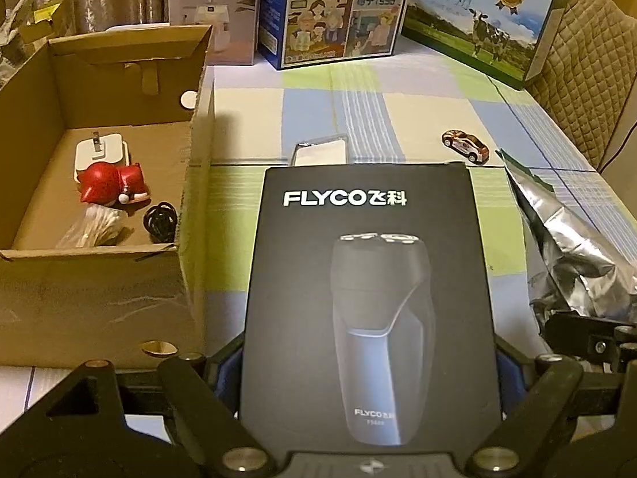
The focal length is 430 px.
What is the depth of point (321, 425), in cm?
10.6
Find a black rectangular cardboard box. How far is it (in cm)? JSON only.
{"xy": [371, 328], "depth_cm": 12.0}
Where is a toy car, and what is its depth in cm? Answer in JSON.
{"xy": [460, 142], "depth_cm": 53.8}
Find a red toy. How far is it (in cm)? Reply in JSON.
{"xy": [106, 183], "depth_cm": 34.7}
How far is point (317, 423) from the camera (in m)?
0.106
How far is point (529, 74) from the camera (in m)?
0.714
